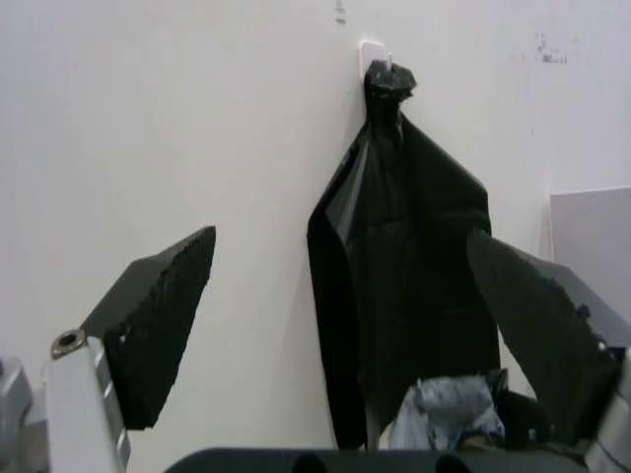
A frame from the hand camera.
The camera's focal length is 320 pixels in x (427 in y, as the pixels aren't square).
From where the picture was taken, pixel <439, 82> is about 561 millimetres away.
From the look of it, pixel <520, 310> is 95 millimetres from the camera.
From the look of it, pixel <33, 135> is 295 millimetres from the camera.
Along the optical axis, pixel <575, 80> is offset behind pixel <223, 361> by 422 millimetres.
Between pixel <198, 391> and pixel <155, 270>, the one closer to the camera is pixel <155, 270>.
